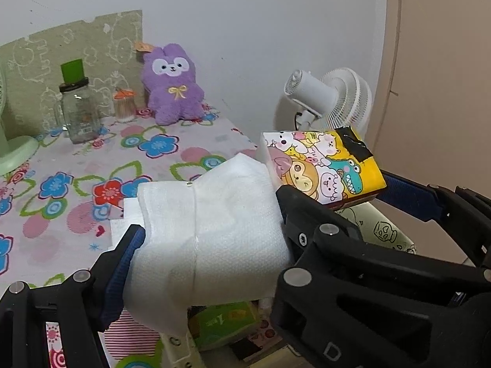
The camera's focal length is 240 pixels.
### I'd like to know which is nearer the camera: the purple plush bunny or the green lid.
green lid

### How far is the small jar from me, looking through this camera? I need it in metres. Number only.
0.550

### What's the z-distance of the flowered cloth from the camera? I need it in metres. Number only.
0.321

### Any idea how wide the purple plush bunny is? I need it in metres. Number only.
0.116

